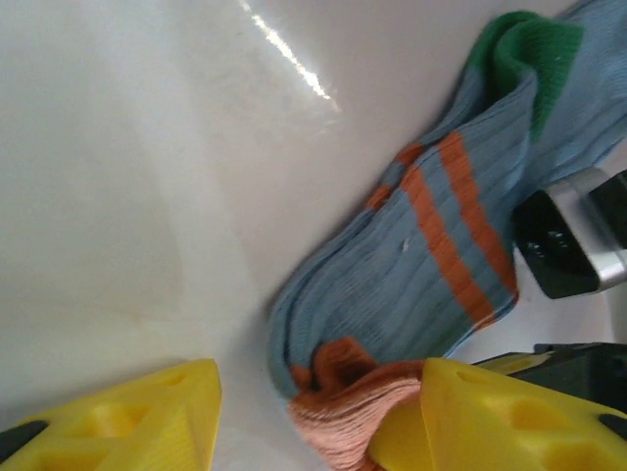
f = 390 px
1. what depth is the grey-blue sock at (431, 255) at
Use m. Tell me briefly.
Roughly 0.135 m from the viewpoint.
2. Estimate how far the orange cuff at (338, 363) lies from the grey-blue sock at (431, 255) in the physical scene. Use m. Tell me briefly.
They're about 0.051 m apart.
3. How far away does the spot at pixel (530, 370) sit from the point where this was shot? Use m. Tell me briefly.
Somewhere near 0.109 m.
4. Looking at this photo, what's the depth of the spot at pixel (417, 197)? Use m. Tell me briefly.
Depth: 0.122 m.
